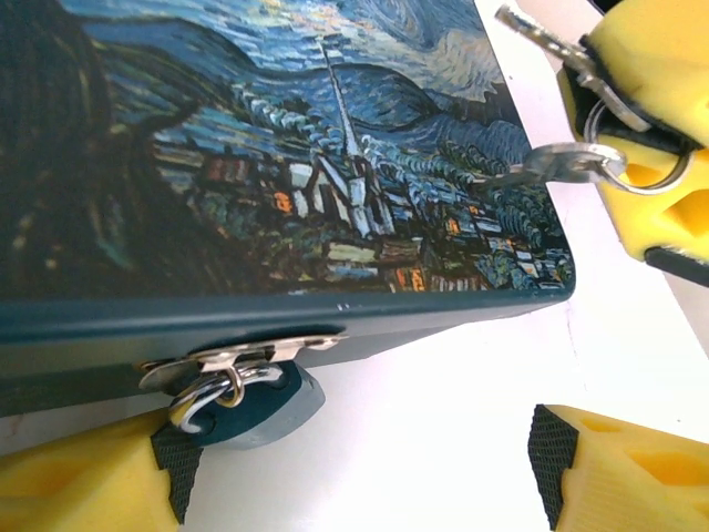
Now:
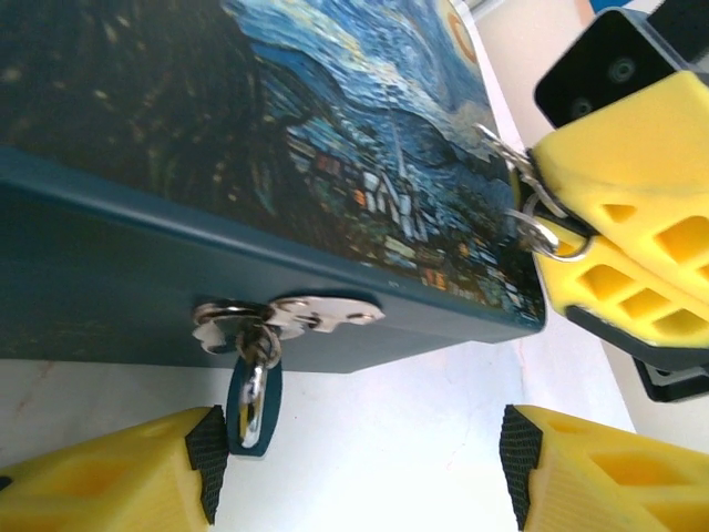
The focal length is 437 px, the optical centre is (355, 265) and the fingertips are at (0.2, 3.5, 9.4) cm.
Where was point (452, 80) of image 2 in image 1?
[427, 8]
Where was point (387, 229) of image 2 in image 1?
[329, 234]
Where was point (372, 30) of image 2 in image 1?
out of view
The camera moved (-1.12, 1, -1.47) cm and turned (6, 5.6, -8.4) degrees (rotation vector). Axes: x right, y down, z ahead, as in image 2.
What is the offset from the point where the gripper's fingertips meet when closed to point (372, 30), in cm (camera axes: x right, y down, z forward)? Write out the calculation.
In image 1: out of view, so can't triangulate
Depth ≈ 9.6 cm
Right of the camera = (x - centre x) * depth / focal length = (372 - 355) * 9.6 / 437 = 0.4 cm
Down from the camera = (y - centre y) * depth / focal length = (30 - 265) * 9.6 / 437 = -5.2 cm
From the fingertips = (right, down, depth) - fingertips = (0.4, -5.2, 9.6) - (0.2, 3.5, 9.4) = (0.2, -8.7, 0.2) cm
Between the fingers? no
